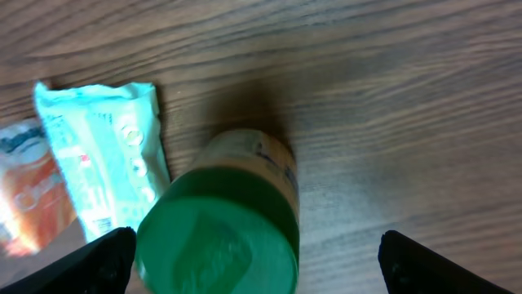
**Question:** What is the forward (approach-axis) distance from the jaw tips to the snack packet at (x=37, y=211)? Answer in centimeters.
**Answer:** 5.6 cm

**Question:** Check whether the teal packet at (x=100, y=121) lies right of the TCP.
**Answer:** No

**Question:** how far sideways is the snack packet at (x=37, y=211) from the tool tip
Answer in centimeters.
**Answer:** 13.6 cm left

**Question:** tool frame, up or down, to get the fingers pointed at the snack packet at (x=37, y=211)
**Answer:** Down

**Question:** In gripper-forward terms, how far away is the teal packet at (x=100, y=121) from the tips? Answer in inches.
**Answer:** 2.8 in

